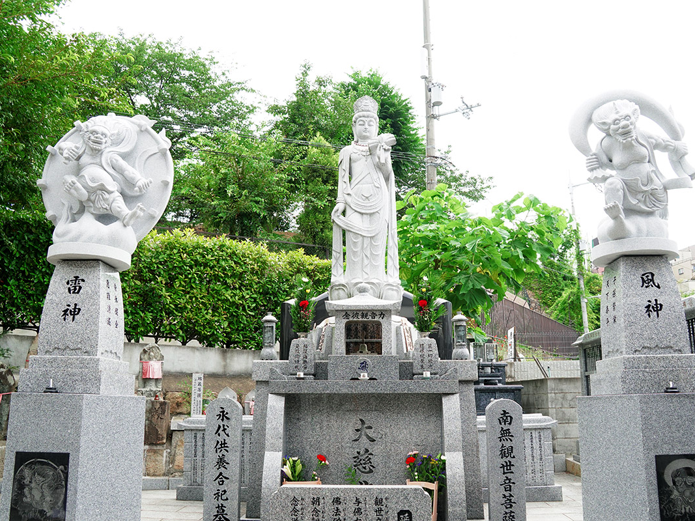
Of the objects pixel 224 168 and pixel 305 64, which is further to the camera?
pixel 305 64

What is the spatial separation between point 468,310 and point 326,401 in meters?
6.46

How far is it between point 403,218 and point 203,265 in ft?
16.8

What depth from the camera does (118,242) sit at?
18.0ft

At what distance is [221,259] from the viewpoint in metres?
13.8

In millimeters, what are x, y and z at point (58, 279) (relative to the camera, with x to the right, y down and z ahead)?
(-2689, 179, 5323)

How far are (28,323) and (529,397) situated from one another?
10.9 m

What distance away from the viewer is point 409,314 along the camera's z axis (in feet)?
33.0

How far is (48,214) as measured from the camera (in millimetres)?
5674

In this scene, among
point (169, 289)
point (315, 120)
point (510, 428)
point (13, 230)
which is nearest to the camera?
point (510, 428)

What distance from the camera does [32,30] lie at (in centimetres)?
827

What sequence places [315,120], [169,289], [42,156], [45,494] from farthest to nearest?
[315,120] > [169,289] > [42,156] > [45,494]

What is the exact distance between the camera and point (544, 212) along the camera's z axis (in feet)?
44.3

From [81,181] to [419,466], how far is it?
4984 millimetres

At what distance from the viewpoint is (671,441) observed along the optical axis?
449cm

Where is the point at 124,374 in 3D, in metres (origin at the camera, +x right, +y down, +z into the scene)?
(-2.17, 1.11, 5.55)

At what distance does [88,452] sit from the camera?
4.85 m

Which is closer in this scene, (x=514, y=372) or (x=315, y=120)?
(x=514, y=372)

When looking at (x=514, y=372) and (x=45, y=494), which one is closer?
(x=45, y=494)

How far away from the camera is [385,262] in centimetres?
1066

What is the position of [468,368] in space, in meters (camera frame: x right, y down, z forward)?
(1.67, 1.49, 7.72)

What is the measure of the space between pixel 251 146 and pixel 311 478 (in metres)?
13.7

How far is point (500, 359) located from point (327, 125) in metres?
10.9
